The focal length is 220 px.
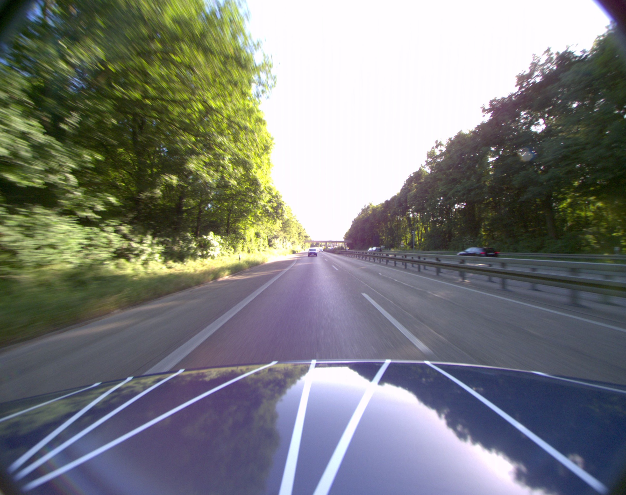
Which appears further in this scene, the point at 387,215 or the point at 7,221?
the point at 387,215

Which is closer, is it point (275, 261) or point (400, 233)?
point (275, 261)

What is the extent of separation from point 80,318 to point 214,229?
70.4ft

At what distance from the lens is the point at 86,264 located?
30.7ft

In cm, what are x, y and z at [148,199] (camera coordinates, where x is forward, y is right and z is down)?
(1360, -1023, -310)

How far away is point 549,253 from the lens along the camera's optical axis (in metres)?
22.3

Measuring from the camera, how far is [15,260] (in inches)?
290

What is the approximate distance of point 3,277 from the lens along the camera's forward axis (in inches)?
250

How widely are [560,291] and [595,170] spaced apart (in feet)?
63.6

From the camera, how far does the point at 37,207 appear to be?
827cm

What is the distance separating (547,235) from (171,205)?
1595 inches

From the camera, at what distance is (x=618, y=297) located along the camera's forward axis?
4.41m

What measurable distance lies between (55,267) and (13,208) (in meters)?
3.06

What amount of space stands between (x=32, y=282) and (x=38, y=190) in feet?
12.0

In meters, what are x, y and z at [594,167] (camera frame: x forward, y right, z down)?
(16.18, 20.64, -6.02)

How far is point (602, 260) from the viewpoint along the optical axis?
16.1 m

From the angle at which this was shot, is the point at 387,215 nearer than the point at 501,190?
No

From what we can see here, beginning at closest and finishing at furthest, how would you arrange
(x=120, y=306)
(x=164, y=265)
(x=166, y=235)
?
1. (x=120, y=306)
2. (x=164, y=265)
3. (x=166, y=235)

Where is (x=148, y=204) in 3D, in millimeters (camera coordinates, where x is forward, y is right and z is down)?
(15520, -11672, -3232)

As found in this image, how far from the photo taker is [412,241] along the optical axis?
188 ft

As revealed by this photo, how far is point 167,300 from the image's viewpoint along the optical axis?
7725 mm

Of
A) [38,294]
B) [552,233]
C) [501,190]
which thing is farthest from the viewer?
[501,190]

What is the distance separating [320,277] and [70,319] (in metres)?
9.51
